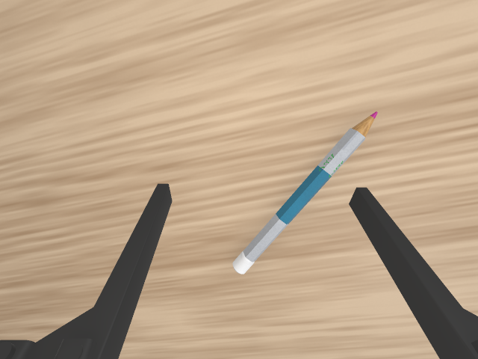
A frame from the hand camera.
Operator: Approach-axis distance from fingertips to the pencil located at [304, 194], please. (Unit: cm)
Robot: 0.7 centimeters
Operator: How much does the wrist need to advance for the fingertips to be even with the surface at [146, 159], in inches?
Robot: 1.2 inches
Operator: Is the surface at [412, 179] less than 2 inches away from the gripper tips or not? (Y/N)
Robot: N
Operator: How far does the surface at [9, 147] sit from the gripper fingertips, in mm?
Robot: 157 millimeters
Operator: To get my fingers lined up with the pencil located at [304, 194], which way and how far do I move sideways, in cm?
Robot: 2.3 centimeters to the right
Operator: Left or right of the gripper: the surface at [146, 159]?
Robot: left
